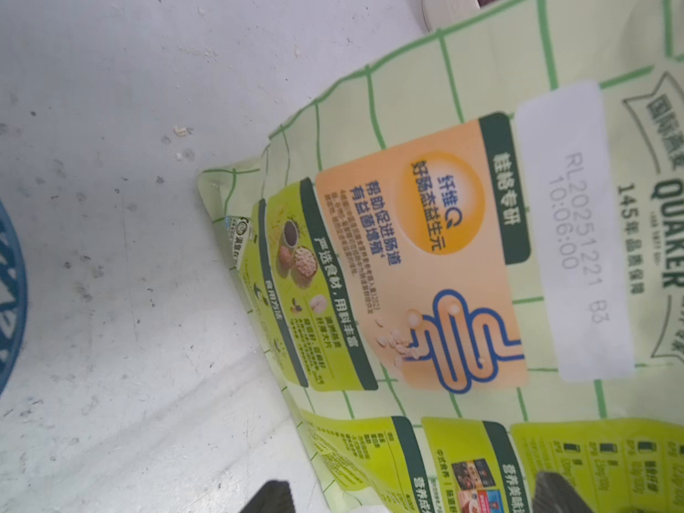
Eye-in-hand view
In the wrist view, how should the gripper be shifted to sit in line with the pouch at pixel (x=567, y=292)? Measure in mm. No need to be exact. Right 41 mm, up 45 mm
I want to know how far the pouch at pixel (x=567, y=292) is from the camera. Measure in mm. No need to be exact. About 89 mm
